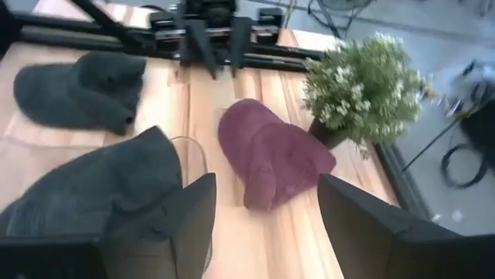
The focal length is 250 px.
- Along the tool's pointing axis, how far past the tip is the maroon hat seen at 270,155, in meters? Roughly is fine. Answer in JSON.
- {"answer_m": 0.28}
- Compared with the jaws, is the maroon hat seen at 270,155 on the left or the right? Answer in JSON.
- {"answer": "right"}
